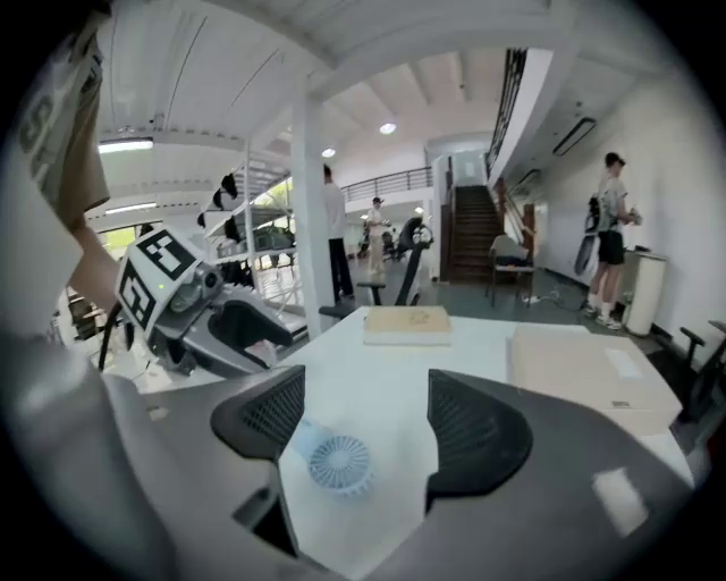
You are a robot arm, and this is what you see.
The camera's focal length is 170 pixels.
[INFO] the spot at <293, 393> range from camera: 0.08m
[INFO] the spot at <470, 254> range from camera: 2.97m
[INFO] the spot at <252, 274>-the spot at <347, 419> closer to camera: the spot at <347, 419>
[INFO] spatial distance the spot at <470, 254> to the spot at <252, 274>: 3.42m
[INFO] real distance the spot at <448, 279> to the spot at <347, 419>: 3.03m
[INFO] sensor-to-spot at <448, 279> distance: 2.85m
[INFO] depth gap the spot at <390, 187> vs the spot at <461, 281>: 3.09m
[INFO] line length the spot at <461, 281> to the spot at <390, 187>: 4.80m
